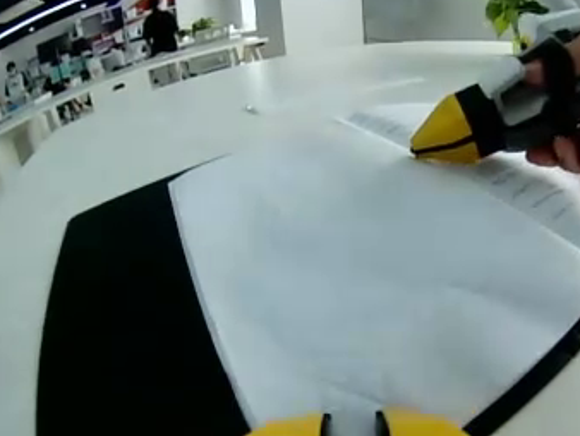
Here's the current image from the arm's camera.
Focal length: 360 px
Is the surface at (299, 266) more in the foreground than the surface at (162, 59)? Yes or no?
Yes.

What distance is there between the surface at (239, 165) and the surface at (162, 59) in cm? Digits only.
259.4

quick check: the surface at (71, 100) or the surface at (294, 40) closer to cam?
surface at (71, 100)

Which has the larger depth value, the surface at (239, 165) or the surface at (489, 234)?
surface at (239, 165)

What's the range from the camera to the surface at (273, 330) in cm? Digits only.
15.7

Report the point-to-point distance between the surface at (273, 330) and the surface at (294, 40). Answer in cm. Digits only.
283.1

